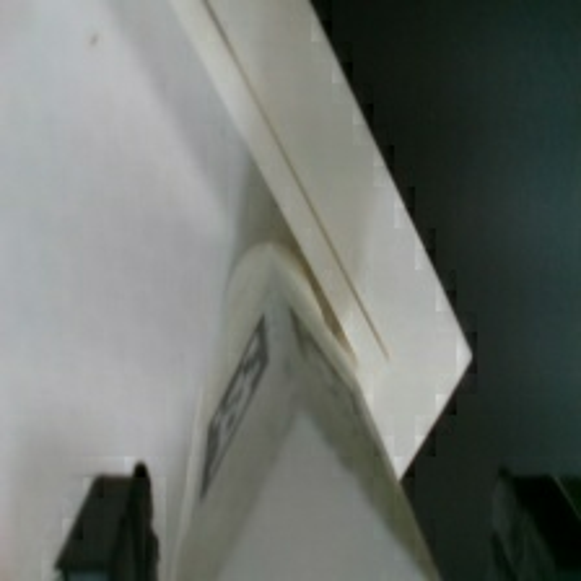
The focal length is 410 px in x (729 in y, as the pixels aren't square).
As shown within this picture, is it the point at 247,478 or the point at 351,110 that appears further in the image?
the point at 351,110

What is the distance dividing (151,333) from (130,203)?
0.026 metres

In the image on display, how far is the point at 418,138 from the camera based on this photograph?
15.1 cm

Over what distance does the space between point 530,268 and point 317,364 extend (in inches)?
4.83

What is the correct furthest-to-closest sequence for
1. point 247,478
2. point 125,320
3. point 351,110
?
point 125,320 > point 351,110 > point 247,478

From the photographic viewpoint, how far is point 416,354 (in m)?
0.133

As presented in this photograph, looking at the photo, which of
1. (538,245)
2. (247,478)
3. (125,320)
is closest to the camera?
(247,478)

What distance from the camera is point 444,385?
135 millimetres

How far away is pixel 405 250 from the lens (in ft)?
0.421

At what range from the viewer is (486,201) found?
158 mm

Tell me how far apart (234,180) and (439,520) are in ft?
0.381

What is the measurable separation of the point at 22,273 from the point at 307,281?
3.73 inches

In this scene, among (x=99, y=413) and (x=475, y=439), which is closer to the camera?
(x=99, y=413)

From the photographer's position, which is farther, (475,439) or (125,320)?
(475,439)

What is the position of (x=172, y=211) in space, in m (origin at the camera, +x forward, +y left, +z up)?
(0.141, 0.042, 0.014)

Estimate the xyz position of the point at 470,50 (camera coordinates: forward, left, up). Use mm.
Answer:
(150, -64, 48)

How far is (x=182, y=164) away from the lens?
0.458 feet

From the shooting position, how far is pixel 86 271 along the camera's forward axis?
139mm

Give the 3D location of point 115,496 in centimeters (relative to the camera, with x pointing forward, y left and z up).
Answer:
(7.6, 3.3, -2.2)

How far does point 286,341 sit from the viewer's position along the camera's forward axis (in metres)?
0.076

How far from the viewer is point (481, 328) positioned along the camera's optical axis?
0.540 ft

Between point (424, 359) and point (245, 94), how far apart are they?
0.241 ft

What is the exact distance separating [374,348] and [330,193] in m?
0.032
